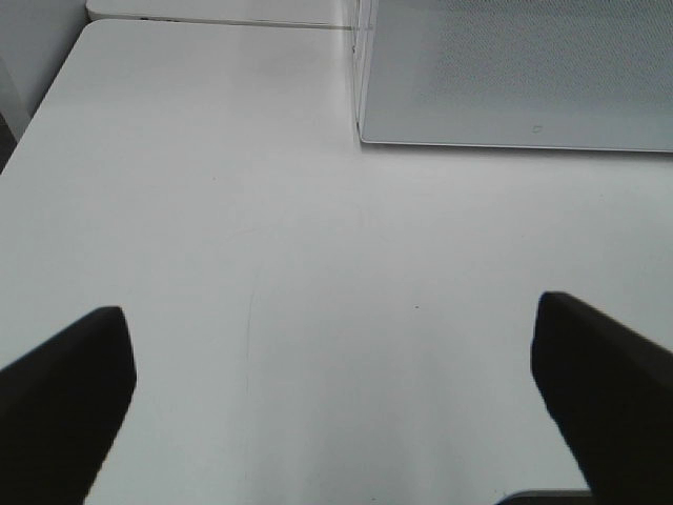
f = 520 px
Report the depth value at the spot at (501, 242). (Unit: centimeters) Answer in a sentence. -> In camera coordinates, the spot at (501, 242) has a depth of 47.0 centimeters.
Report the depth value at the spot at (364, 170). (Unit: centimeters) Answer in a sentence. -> In camera coordinates, the spot at (364, 170) has a depth of 52.4 centimeters.
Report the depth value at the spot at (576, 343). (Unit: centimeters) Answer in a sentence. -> In camera coordinates, the spot at (576, 343) has a depth of 10.4 centimeters.
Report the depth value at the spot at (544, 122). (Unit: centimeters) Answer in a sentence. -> In camera coordinates, the spot at (544, 122) has a depth of 51.7 centimeters.
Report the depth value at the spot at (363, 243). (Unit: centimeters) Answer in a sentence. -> In camera coordinates, the spot at (363, 243) has a depth of 46.2 centimeters.
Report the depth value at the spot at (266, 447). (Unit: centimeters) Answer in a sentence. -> In camera coordinates, the spot at (266, 447) has a depth of 34.4 centimeters.
